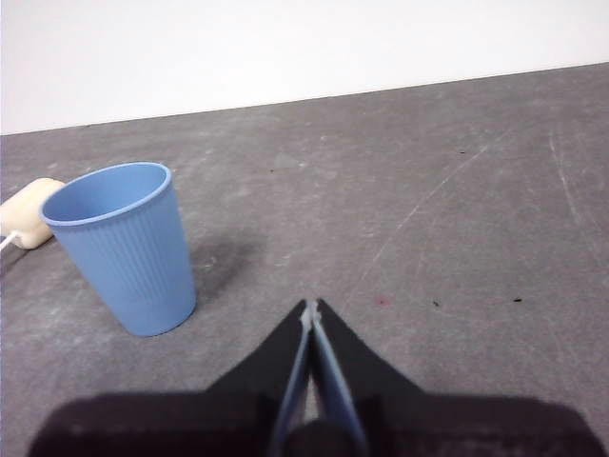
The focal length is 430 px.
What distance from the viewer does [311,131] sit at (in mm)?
606

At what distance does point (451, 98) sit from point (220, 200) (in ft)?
1.244

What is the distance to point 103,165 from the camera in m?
0.620

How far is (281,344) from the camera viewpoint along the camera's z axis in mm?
98

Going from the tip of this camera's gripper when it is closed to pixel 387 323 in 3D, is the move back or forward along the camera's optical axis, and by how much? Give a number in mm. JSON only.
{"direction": "forward", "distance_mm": 152}

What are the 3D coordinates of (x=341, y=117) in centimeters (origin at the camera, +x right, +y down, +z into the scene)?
(4.3, -16.3, 63.7)

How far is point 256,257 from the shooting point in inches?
14.67

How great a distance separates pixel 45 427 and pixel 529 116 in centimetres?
59.0

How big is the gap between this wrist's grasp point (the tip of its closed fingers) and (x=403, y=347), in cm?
15.4

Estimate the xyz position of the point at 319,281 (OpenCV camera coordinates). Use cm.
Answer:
(0.6, 4.2, 33.2)

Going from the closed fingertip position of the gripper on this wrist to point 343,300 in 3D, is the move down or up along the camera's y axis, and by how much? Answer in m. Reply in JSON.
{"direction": "down", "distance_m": 0.027}

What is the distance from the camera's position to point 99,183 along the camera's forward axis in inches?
12.30

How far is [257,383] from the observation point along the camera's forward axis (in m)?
0.082

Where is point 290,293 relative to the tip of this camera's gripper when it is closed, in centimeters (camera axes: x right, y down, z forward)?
(-1.6, 2.5, 19.2)

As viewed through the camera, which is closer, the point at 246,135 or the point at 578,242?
the point at 578,242

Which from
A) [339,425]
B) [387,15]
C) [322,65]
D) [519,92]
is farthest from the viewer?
[322,65]

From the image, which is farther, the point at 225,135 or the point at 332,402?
the point at 225,135

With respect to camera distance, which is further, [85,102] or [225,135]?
[85,102]

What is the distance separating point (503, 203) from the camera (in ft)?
1.253

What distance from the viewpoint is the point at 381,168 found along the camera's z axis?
1.571 ft

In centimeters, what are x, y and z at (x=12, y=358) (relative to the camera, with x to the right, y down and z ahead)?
(-21.7, 9.6, 31.2)

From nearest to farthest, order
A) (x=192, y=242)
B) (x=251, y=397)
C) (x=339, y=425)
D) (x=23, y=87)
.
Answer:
1. (x=251, y=397)
2. (x=339, y=425)
3. (x=192, y=242)
4. (x=23, y=87)

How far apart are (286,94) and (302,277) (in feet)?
1.609

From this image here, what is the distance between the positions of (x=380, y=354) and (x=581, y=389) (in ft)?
0.354

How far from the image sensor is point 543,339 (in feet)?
0.843

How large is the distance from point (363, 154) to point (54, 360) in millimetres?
370

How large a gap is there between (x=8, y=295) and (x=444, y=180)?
1.379ft
